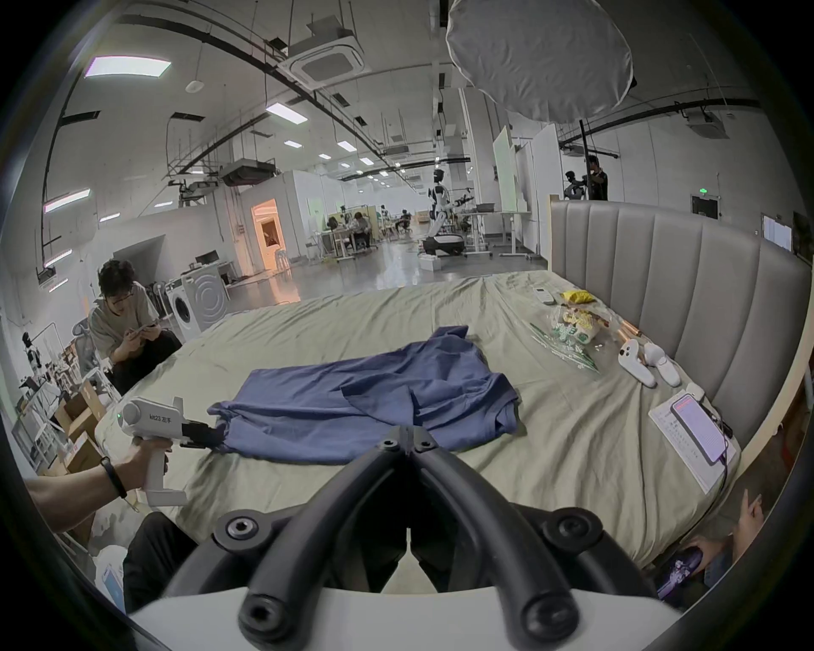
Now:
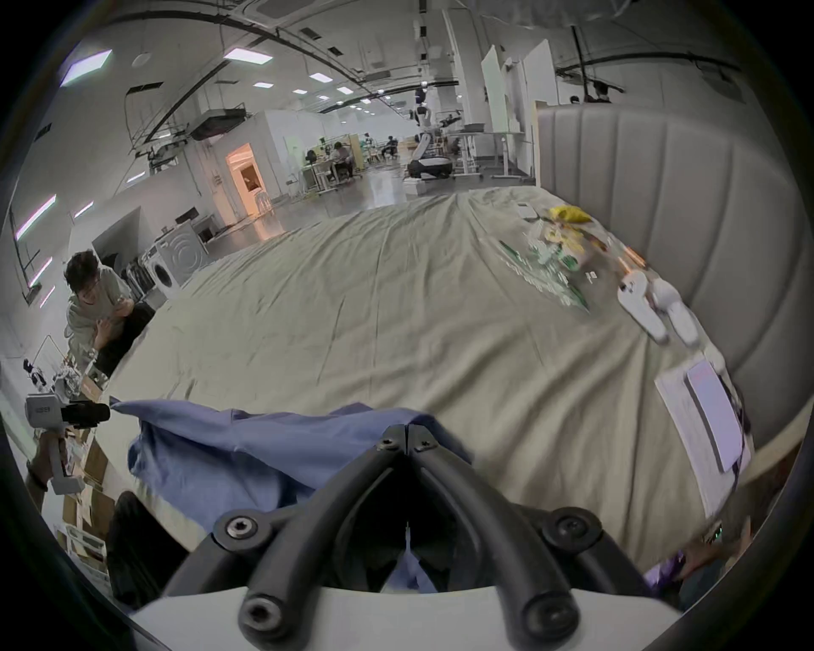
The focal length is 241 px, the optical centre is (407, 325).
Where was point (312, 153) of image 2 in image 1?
[333, 219]
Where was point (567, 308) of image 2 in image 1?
[583, 371]
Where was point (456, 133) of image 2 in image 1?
[468, 212]
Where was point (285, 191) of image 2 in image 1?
[304, 252]
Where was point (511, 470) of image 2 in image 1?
[563, 473]
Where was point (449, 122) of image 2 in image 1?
[463, 201]
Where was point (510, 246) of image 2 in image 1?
[538, 327]
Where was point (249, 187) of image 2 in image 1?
[268, 242]
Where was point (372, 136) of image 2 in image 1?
[388, 208]
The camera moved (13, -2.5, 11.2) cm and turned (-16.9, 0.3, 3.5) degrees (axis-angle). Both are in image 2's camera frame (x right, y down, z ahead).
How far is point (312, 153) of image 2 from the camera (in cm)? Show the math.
In image 1: (333, 219)
Lens distortion: too large to triangulate
Estimated depth ≈ 478.4 cm
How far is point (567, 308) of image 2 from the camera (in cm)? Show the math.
In image 1: (583, 371)
Lens distortion: too large to triangulate
Estimated depth ≈ 32.1 cm
